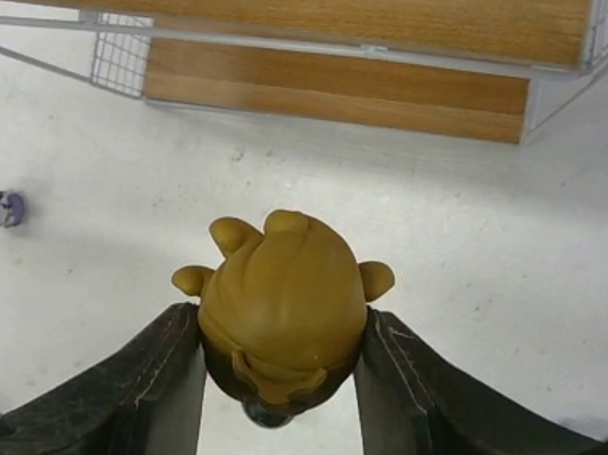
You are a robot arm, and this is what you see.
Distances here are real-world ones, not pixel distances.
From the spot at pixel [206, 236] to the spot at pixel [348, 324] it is 39 cm.
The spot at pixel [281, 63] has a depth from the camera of 47 cm.
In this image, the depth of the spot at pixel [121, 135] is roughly 52 cm.
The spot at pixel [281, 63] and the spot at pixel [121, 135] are 15 cm apart.
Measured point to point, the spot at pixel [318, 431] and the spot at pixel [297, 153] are 21 cm apart.
